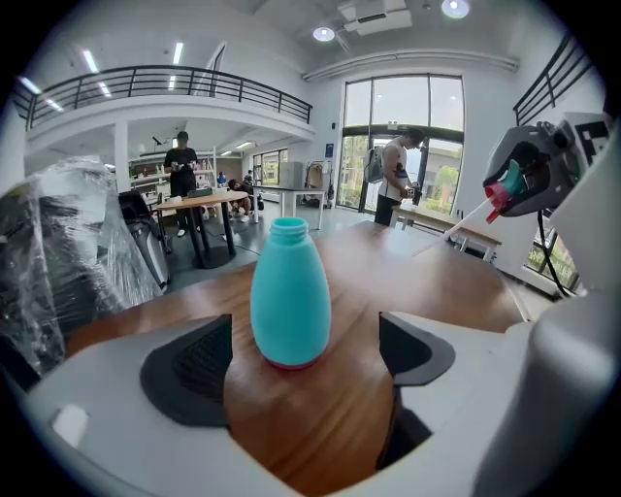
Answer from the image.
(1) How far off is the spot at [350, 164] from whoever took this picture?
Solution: 4.17 meters
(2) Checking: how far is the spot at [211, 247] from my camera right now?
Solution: 1.80 meters
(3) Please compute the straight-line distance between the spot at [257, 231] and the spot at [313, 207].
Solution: 2.60 meters
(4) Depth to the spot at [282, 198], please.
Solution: 3.34 meters
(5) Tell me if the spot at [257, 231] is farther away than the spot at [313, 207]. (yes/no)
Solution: No
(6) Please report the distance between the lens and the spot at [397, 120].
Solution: 2.86 meters
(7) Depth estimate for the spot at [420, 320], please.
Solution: 0.07 meters
